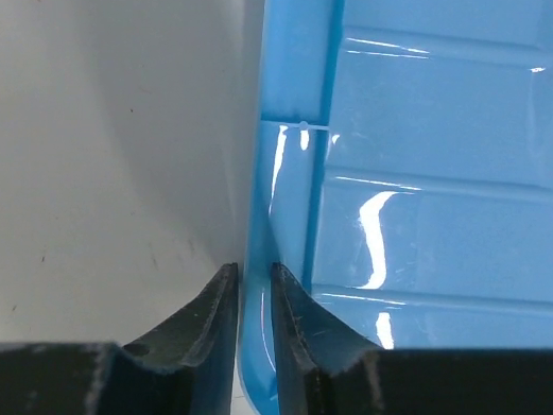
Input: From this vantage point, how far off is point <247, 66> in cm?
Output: I'd say 13.7 centimeters.
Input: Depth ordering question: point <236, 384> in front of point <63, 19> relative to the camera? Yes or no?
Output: No.
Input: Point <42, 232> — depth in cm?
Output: Looks like 14.5 centimeters.
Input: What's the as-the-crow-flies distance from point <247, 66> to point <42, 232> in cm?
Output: roughly 9.3 centimeters
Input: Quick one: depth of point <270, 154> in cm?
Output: Roughly 14.1 centimeters from the viewpoint.
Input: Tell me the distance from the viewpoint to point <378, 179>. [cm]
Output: Its depth is about 14.9 centimeters.
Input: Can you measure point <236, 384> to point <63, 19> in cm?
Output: approx 14.6 centimeters
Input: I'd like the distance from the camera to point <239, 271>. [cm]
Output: It's 15.5 centimeters away.
